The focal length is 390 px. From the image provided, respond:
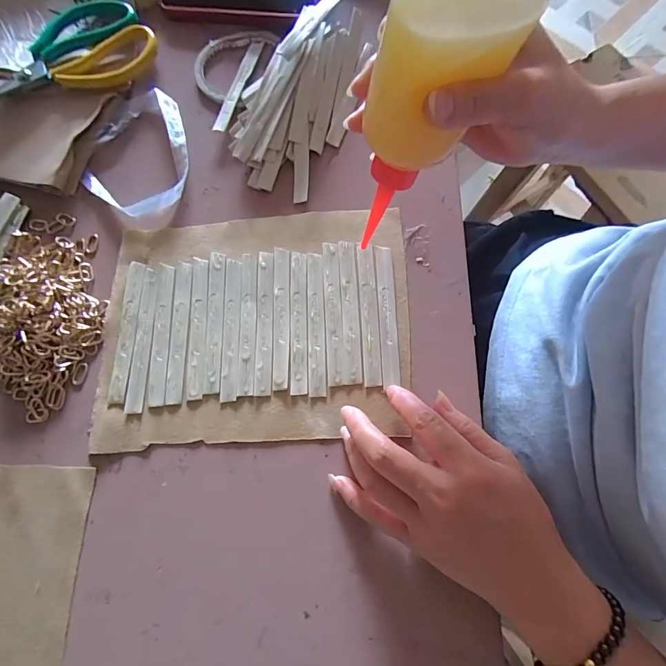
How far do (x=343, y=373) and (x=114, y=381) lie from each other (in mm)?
177

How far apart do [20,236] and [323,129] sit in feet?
0.911

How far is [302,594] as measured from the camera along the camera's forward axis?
0.847ft

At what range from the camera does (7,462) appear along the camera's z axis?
29.0 cm

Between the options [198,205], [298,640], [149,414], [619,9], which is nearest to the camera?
[298,640]

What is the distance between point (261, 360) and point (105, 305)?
5.53 inches

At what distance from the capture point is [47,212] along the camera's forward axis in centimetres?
34.7

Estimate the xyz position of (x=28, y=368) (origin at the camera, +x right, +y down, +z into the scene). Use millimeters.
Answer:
(-234, 27, 299)

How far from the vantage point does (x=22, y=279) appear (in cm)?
31.5

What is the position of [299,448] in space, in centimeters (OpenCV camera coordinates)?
(-2.4, 8.4, 28.2)

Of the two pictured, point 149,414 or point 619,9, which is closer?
point 149,414

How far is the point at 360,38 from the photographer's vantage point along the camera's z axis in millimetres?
361

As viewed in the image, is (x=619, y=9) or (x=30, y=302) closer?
(x=30, y=302)

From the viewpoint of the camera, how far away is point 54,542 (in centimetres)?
27.3

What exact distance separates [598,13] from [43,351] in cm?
168.7

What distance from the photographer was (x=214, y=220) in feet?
1.101

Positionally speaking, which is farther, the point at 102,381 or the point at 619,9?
the point at 619,9

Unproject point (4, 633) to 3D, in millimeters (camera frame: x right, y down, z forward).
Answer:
(-219, 200, 260)

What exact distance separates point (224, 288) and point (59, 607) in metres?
0.247

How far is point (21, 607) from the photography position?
0.860 feet

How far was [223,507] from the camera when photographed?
0.274 m

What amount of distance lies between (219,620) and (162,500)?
87 millimetres

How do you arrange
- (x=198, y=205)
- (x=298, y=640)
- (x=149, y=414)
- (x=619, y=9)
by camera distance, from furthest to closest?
1. (x=619, y=9)
2. (x=198, y=205)
3. (x=149, y=414)
4. (x=298, y=640)
